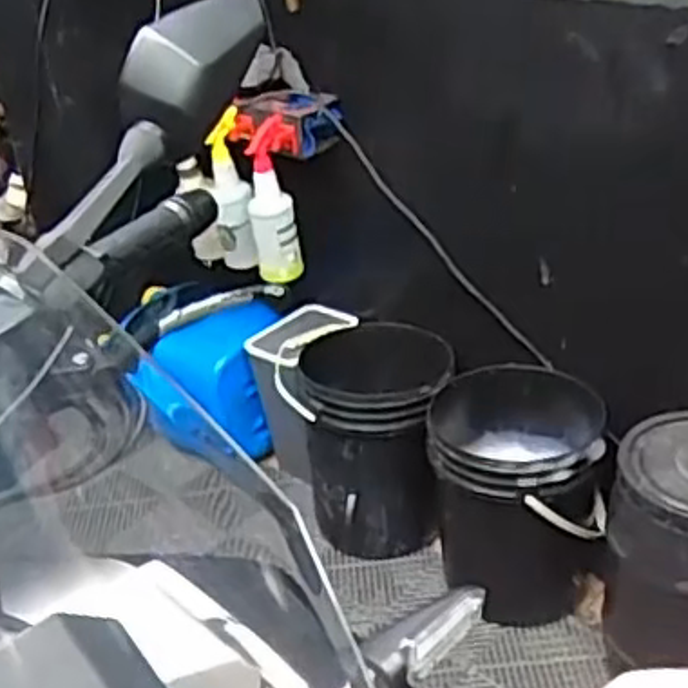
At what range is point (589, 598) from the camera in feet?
6.232

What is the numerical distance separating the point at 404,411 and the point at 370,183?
43.2cm

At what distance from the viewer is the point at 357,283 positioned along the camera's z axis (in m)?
2.026

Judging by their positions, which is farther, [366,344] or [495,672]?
[366,344]

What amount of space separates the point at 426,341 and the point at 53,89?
3.186ft

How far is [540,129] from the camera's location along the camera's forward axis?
1.658 m

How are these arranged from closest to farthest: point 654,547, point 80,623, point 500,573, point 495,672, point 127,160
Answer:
point 80,623
point 127,160
point 654,547
point 495,672
point 500,573

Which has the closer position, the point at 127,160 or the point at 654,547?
the point at 127,160

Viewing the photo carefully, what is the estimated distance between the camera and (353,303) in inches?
83.00

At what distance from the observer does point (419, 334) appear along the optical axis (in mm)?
2043

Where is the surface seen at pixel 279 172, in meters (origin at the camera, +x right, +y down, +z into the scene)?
(-0.122, -0.322, 1.897)

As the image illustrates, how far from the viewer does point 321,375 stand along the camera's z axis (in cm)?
206.2

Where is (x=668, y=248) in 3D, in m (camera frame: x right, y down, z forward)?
(0.553, -0.164, 1.768)

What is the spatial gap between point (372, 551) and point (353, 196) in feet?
2.291

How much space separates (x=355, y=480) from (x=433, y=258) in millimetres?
452

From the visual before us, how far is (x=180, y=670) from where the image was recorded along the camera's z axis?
55.0cm

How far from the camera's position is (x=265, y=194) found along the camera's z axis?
1.930 m

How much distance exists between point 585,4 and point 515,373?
660 mm

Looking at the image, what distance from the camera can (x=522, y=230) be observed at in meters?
1.801

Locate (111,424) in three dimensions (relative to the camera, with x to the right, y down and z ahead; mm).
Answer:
(-149, 51, 640)

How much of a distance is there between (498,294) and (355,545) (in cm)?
57.2

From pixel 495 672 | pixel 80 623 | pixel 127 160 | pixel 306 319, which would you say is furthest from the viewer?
pixel 306 319
